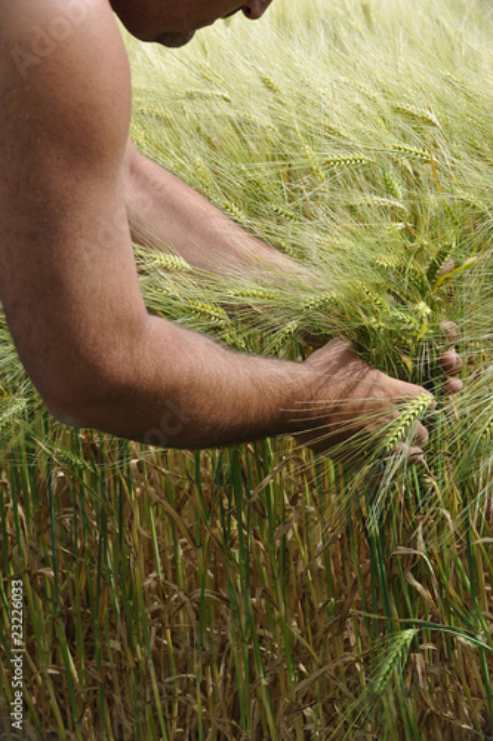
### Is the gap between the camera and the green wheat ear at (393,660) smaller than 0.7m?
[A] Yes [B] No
B

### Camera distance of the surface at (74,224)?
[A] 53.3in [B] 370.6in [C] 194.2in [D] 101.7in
A

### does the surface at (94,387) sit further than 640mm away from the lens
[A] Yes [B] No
A

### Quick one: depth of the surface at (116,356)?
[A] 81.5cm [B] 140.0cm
B

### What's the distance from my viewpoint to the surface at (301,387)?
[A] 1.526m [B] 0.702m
A

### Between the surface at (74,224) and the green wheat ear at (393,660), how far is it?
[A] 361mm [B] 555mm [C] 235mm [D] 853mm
B

